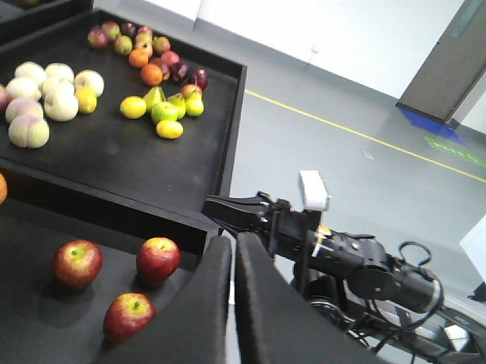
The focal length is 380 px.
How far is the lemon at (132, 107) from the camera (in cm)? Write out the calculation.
Actual size ≈ 7.2 cm
Opposite edges: (120, 107), (146, 107)
Apparent size = 146 - 120 = 26 px
Depth = focal length × actual size / apparent size = 380 × 7.2 / 26 = 105.2 cm
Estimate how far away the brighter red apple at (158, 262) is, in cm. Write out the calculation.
Actual size ≈ 7.1 cm
Opposite edges: (142, 245), (170, 274)
Apparent size = √((170 - 142)² + (274 - 245)²) = 40 px
Depth = focal length × actual size / apparent size = 380 × 7.1 / 40 = 67.5 cm
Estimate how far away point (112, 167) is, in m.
0.898
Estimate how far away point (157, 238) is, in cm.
69.9
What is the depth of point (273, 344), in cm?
6.3
